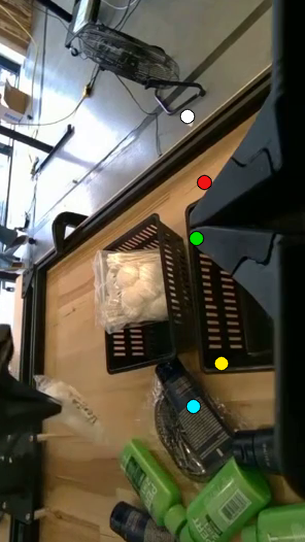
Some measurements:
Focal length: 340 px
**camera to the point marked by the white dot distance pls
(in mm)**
1718

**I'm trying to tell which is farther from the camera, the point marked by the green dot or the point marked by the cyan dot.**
point marked by the cyan dot

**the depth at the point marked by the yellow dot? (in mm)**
283

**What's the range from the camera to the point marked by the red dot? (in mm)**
386

